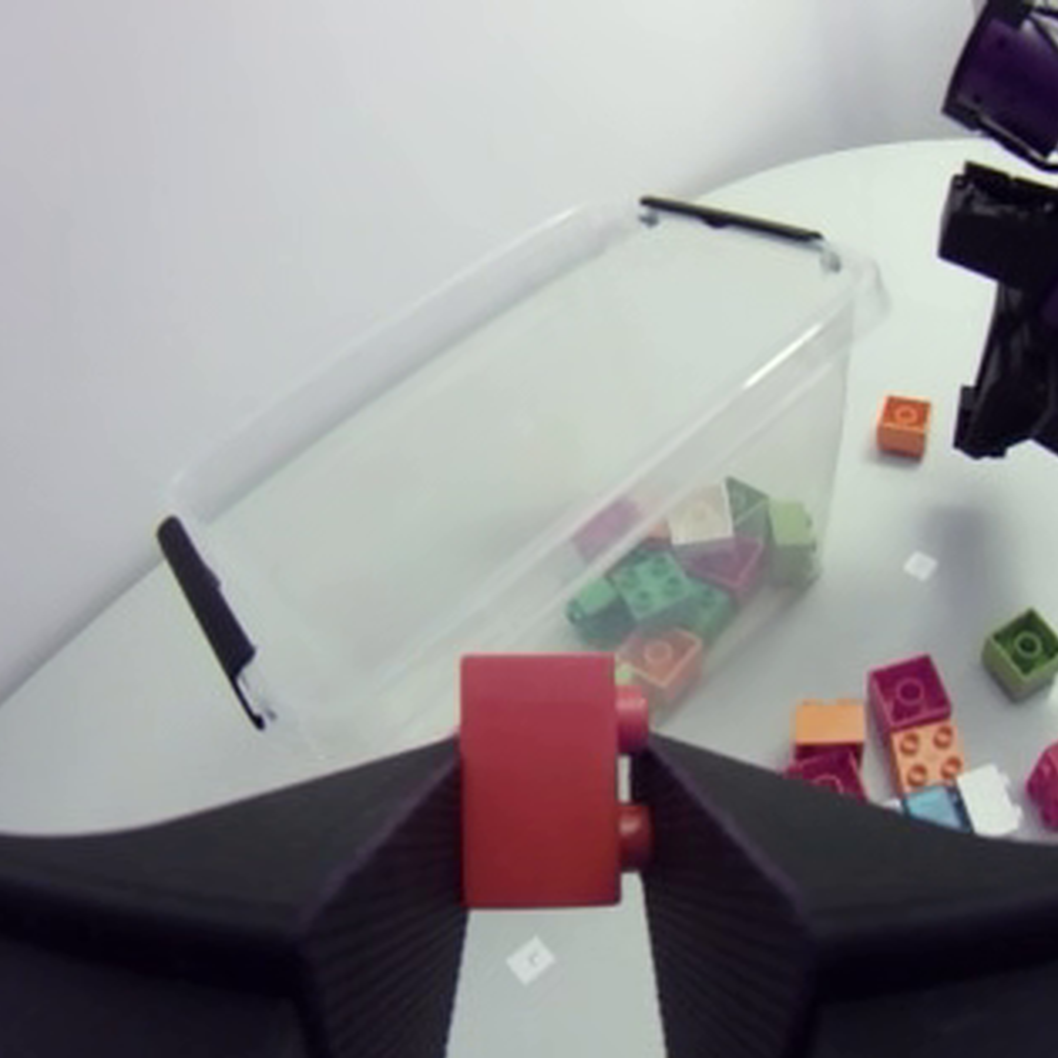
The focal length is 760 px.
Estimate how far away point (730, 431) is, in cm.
24.1
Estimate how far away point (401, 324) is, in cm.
34.9
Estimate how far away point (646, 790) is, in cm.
9.6
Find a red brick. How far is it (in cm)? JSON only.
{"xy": [539, 774], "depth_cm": 9.4}
